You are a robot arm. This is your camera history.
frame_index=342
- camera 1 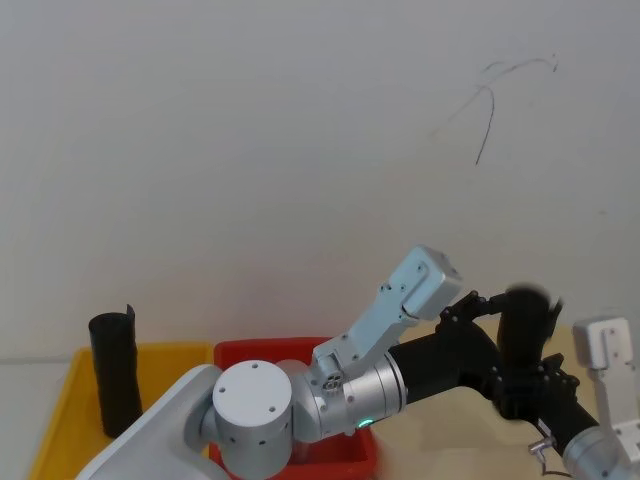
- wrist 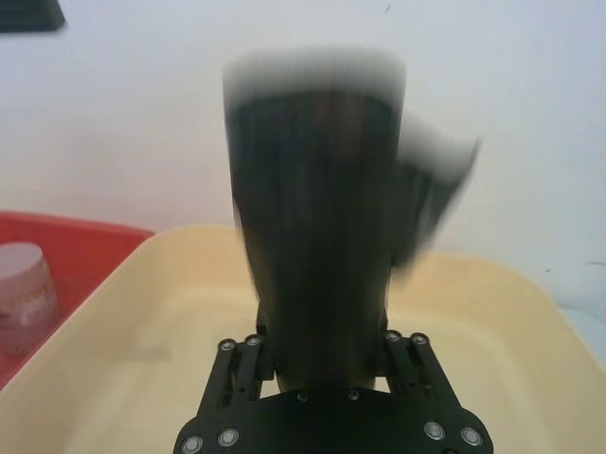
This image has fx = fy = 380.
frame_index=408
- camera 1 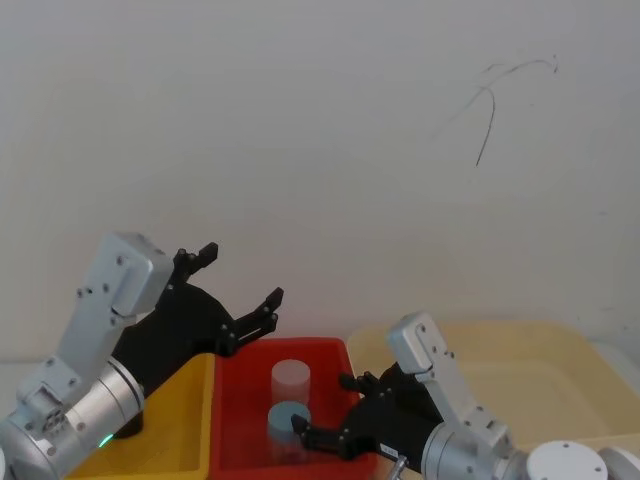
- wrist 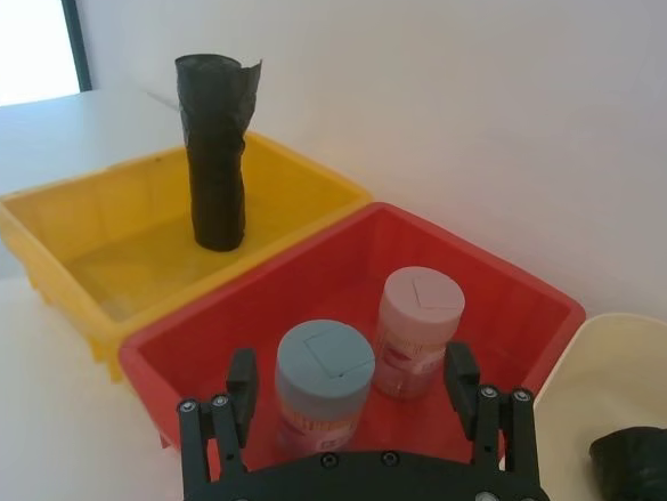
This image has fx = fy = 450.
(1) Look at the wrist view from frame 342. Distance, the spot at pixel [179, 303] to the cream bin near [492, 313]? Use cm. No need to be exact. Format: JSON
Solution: {"estimate_cm": 31}
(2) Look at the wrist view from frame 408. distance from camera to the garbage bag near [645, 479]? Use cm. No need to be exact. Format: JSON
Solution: {"estimate_cm": 24}
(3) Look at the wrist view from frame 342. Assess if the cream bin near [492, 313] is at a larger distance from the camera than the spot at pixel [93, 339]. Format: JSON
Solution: {"estimate": true}
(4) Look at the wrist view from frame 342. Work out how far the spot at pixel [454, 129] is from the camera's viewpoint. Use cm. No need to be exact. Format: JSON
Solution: {"estimate_cm": 35}
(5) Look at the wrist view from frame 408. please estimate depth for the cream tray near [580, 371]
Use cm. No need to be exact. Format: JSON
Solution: {"estimate_cm": 31}
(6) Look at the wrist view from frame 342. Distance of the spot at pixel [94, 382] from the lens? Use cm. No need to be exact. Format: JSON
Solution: {"estimate_cm": 27}
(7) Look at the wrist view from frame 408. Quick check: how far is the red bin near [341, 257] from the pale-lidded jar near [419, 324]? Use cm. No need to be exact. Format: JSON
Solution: {"estimate_cm": 12}
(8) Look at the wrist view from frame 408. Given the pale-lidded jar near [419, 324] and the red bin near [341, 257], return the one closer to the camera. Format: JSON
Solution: {"estimate": "pale-lidded jar"}
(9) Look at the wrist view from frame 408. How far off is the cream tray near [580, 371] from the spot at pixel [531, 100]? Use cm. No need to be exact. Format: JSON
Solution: {"estimate_cm": 20}
